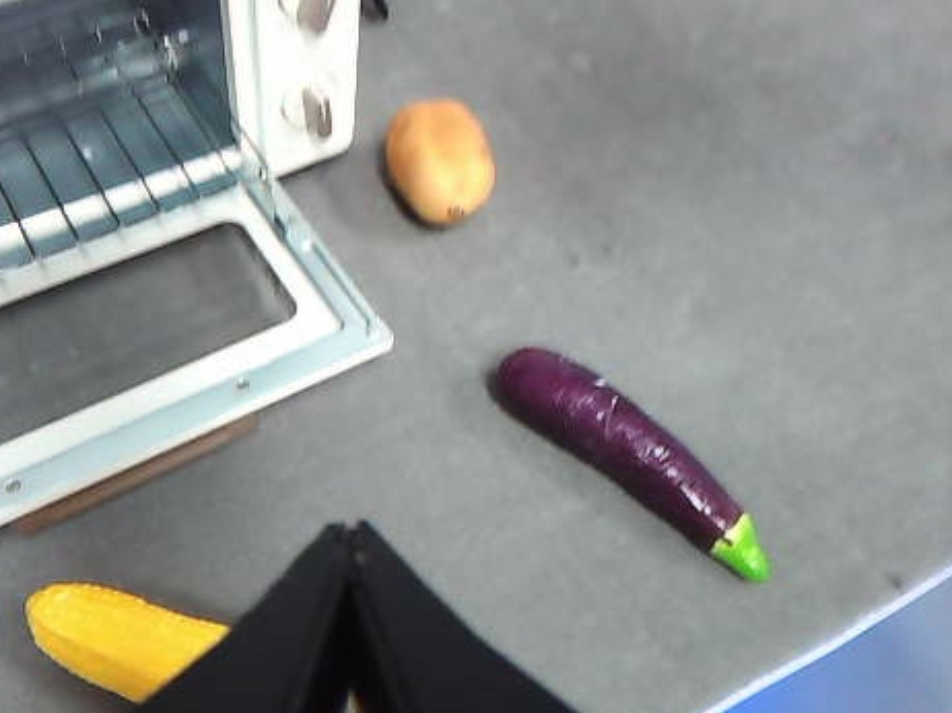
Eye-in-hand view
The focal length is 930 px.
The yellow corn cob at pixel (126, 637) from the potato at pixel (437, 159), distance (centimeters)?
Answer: 32.6 centimeters
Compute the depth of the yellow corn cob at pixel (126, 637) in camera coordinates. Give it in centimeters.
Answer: 41.8 centimeters
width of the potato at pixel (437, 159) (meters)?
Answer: 0.068 meters
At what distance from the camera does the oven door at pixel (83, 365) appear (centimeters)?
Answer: 54.8 centimeters
